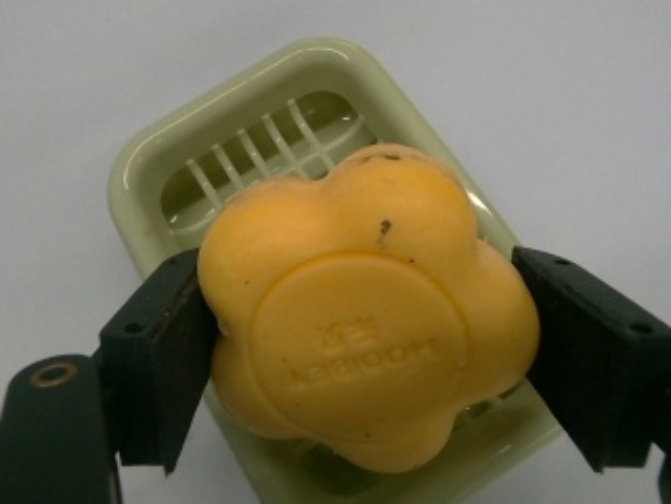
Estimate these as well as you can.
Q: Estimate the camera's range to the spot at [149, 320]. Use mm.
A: 67 mm.
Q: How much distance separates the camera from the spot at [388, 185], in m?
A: 0.069 m.
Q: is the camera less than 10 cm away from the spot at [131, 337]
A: Yes.
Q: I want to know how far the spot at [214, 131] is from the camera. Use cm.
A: 12.9 cm.
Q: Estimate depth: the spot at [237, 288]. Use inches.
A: 2.8 in.
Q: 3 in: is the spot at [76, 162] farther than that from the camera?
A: Yes.
